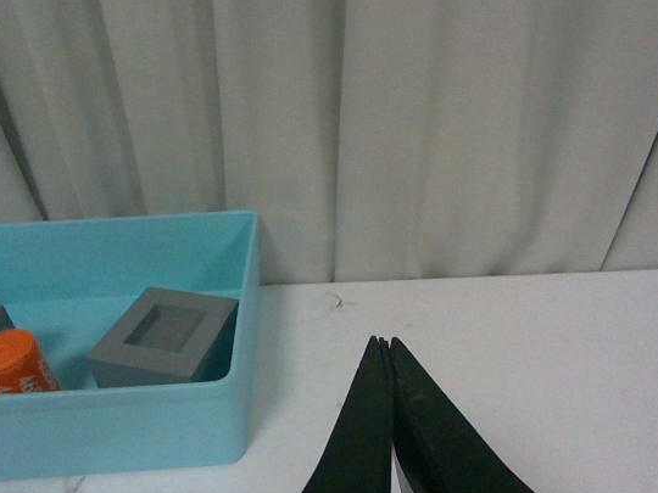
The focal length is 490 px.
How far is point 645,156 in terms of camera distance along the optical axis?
480mm

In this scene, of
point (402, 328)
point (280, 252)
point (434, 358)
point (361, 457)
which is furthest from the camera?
point (280, 252)

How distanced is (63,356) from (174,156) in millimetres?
225

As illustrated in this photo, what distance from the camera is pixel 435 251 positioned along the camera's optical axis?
558mm

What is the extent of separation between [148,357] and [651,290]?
0.538 meters

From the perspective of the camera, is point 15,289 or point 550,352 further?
point 15,289

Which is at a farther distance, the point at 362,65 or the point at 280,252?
the point at 280,252

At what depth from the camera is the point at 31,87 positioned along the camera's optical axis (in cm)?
43.3

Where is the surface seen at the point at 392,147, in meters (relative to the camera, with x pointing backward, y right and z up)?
(-0.466, 0.061, 0.095)

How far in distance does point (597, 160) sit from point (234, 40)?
1.210 ft

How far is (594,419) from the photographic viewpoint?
0.413 metres

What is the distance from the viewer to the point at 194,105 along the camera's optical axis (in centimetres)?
44.0

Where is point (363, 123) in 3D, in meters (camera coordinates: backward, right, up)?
(-0.449, 0.032, 0.114)

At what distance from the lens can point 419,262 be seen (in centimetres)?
56.3

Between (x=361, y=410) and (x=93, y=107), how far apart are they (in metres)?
0.449

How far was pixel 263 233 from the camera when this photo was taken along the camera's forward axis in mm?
524

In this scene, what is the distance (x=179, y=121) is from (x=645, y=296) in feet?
1.743

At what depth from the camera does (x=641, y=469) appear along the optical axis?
37.4 centimetres

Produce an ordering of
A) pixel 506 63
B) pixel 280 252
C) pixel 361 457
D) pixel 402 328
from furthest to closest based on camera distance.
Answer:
pixel 280 252 → pixel 402 328 → pixel 506 63 → pixel 361 457

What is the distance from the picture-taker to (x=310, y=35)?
0.417 metres

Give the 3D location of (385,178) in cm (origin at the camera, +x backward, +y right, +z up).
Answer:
(-48.6, 5.7, 6.8)

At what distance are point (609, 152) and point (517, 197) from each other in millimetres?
96

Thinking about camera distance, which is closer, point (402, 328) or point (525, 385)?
point (525, 385)
